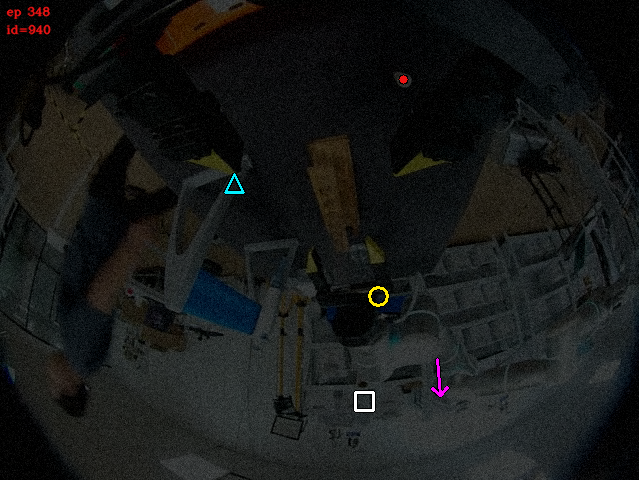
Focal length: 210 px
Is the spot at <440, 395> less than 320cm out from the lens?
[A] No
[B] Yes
B
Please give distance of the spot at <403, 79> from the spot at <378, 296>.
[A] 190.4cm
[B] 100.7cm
A
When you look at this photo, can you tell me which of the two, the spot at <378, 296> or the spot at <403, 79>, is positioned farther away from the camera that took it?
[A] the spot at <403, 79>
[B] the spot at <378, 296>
B
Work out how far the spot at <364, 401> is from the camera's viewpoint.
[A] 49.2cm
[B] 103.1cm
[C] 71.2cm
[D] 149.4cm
D
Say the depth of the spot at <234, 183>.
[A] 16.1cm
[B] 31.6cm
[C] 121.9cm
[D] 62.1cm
B
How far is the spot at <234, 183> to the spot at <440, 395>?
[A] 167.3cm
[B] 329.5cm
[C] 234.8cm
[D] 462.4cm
C
